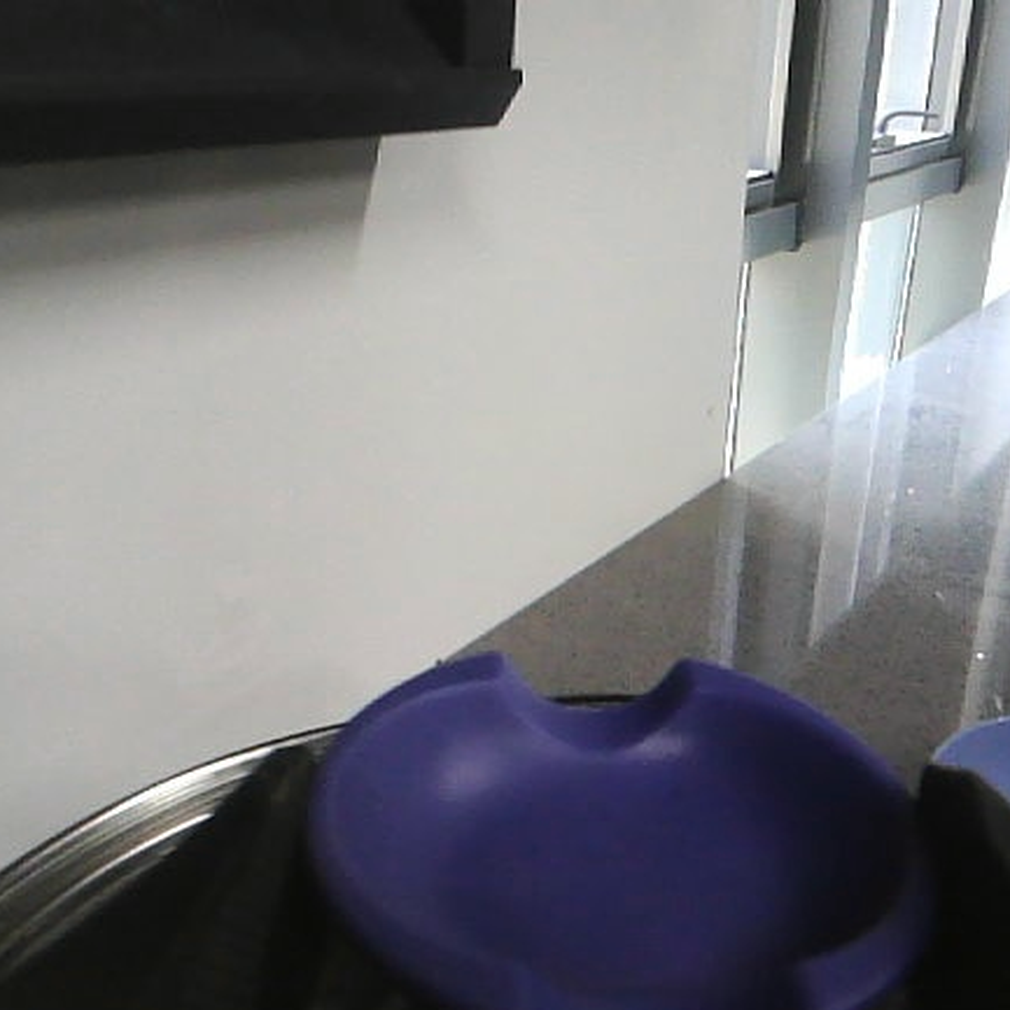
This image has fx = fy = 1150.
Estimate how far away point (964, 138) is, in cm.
219.5
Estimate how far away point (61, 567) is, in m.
0.411
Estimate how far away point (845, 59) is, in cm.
152.7
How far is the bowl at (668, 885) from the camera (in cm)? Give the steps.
True span ≈ 5.1 cm
Opposite edges: (316, 865), (927, 879)
Span in pixels = √((927 − 316)² + (879 − 865)²) = 611 px
Depth = focal length × true span / span in pixels = 1150 × 5.1 / 611 = 9.6 cm
